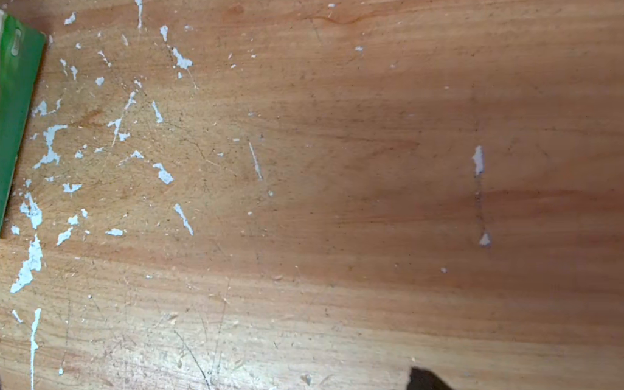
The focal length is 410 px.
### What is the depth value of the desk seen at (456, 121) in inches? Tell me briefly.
Roughly 8.5 inches.

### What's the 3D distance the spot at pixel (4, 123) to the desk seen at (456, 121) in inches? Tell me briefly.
That's roughly 10.1 inches.

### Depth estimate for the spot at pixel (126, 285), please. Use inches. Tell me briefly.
Close to 8.9 inches.

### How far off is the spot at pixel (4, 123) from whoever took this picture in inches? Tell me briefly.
Depth: 8.5 inches.

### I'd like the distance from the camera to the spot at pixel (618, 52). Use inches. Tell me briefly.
Maybe 8.4 inches.

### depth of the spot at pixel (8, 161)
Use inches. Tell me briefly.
Somewhere near 8.9 inches.

